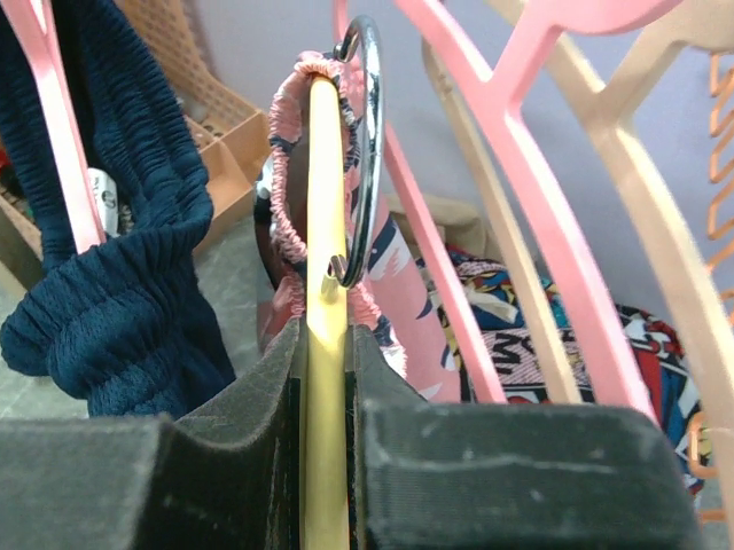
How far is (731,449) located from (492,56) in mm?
427

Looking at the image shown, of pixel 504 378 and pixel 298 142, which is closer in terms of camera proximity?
pixel 298 142

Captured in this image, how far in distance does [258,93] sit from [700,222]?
58.7cm

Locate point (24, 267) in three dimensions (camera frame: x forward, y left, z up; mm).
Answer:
(264, 187, 4)

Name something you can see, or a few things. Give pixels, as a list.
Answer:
- silver hook (367, 149)

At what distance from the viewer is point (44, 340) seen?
18.4 centimetres

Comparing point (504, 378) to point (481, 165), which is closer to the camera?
point (481, 165)

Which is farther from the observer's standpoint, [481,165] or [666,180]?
[666,180]

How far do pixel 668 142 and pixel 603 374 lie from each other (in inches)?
16.17

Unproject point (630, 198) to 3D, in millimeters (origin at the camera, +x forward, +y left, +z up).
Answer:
(185, -97, 28)

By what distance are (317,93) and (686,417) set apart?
52.7 cm

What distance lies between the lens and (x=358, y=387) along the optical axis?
3.66 inches

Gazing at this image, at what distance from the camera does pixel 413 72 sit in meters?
0.563

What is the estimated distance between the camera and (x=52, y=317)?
181 millimetres

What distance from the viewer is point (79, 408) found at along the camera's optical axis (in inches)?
21.27

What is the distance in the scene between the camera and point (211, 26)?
0.687 metres

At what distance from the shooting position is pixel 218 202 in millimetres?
670

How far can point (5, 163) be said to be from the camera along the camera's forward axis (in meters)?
0.629
